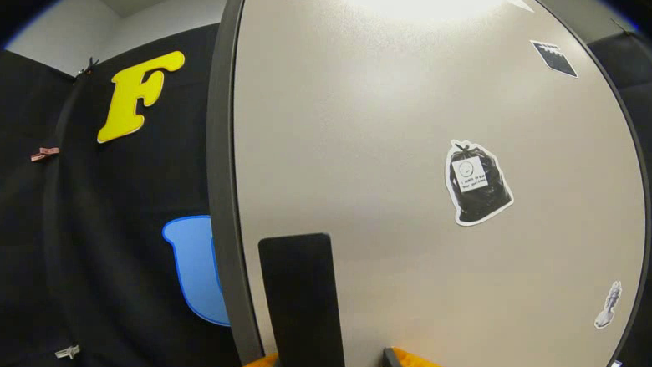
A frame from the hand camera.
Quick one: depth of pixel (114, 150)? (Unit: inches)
Approximately 21.8in
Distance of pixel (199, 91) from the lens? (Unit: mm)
Approximately 607mm
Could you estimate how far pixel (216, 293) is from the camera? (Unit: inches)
Approximately 18.5in
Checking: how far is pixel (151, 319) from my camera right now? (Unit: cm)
Approximately 47.1cm
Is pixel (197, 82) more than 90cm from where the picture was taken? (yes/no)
No
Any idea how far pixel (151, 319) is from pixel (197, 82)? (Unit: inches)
Approximately 26.7in
